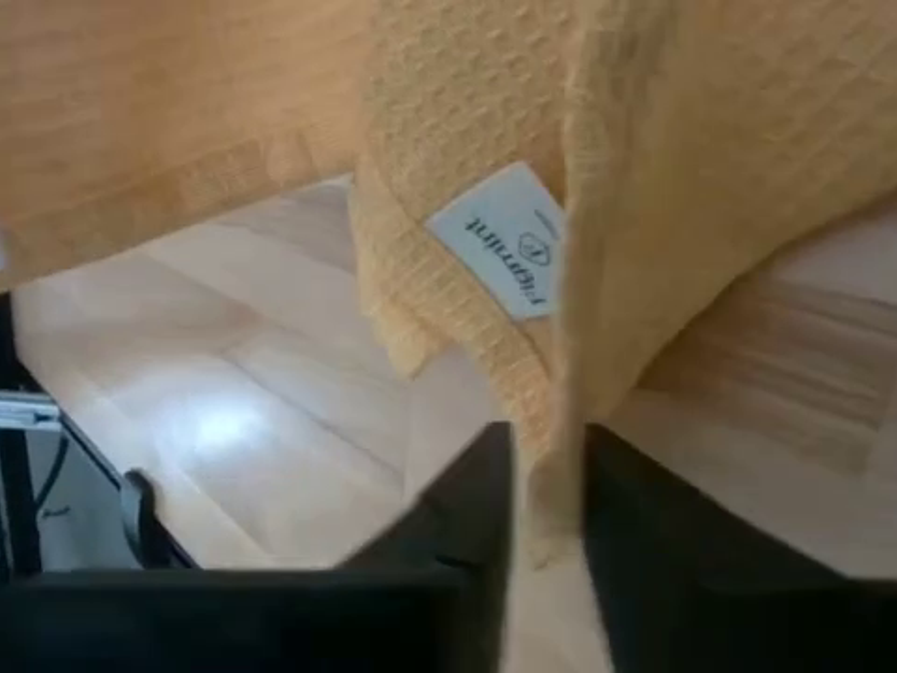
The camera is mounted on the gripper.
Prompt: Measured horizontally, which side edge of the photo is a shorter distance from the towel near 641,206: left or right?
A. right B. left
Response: A

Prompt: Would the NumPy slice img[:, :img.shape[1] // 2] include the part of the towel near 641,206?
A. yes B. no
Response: B

